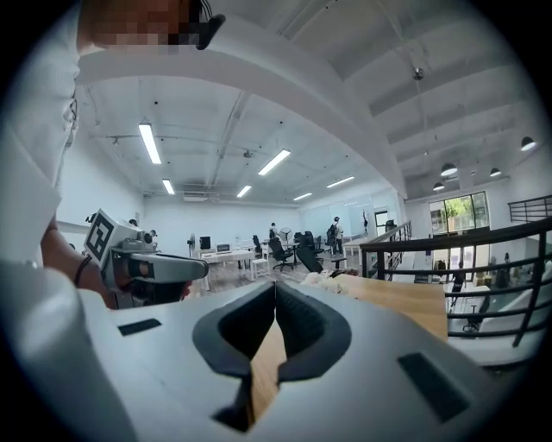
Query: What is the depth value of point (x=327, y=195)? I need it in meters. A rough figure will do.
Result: 5.59 meters
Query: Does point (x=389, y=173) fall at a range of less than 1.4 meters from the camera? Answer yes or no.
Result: No
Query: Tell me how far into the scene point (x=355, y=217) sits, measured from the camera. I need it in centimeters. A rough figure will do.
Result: 486 centimeters
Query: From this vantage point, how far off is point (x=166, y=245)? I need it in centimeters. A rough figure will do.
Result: 434 centimeters
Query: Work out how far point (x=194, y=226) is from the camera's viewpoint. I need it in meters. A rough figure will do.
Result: 5.01 meters
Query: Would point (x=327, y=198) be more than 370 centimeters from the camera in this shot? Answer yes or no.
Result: Yes
